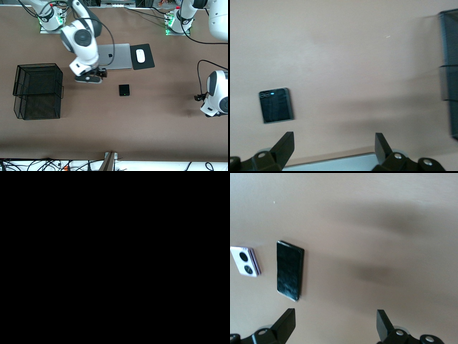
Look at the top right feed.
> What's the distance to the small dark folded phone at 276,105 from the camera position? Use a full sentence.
The small dark folded phone at 276,105 lies at roughly 35.3 cm from the camera.
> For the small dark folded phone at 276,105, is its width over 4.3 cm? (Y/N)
Y.
